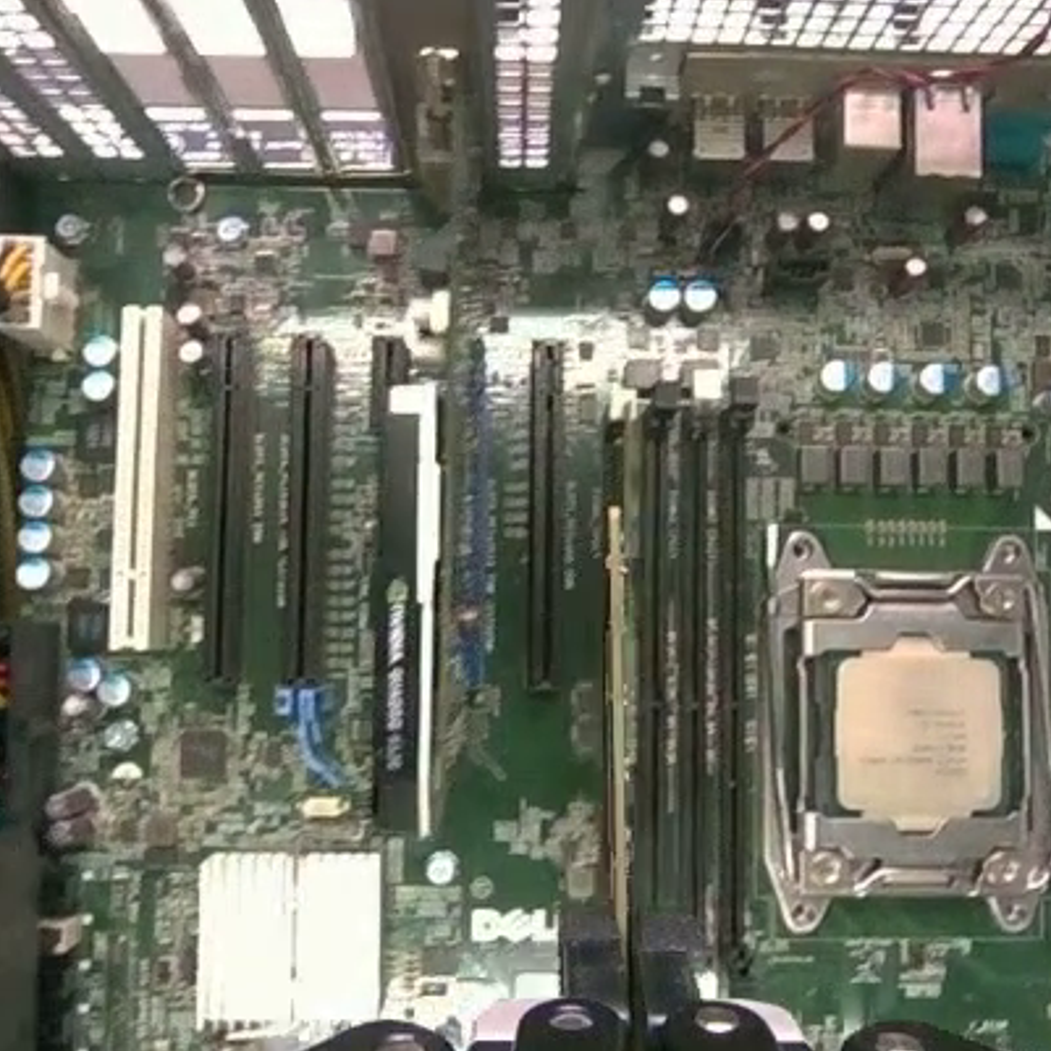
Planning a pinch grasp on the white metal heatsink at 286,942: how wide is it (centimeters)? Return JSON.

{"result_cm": 4.4}

